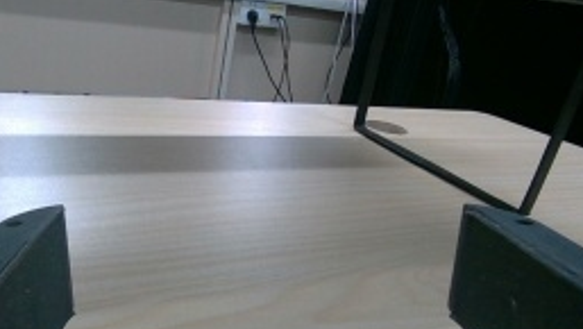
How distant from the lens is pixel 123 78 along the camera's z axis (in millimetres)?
1450

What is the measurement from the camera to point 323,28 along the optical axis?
5.796ft

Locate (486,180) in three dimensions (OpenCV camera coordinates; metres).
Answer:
(0.168, 0.015, 0.458)

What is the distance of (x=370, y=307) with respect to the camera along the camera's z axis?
0.755 ft

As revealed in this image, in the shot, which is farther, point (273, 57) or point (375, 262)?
point (273, 57)

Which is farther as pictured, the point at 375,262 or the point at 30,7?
the point at 30,7

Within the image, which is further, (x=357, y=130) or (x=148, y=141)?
(x=357, y=130)

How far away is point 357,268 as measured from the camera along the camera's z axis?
26.1 centimetres

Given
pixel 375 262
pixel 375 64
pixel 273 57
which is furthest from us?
pixel 273 57

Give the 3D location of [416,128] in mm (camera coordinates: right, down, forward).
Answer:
(144, -42, 610)

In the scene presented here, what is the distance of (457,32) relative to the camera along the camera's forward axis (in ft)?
4.899

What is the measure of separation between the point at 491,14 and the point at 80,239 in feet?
4.541

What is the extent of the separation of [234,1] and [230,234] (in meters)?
1.400

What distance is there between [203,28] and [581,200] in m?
1.275

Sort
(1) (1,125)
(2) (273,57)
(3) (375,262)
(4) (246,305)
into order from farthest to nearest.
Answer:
(2) (273,57) > (1) (1,125) > (3) (375,262) > (4) (246,305)

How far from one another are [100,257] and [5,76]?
1.298m

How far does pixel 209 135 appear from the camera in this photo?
43.8 cm

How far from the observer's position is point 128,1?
137.3cm

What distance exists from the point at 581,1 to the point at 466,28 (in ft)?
3.980

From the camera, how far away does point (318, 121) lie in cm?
56.0

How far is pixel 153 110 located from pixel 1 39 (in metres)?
1.021

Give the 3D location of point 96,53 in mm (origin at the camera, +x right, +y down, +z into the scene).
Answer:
(-564, -322, 1381)

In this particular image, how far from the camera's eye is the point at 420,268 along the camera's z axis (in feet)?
0.904
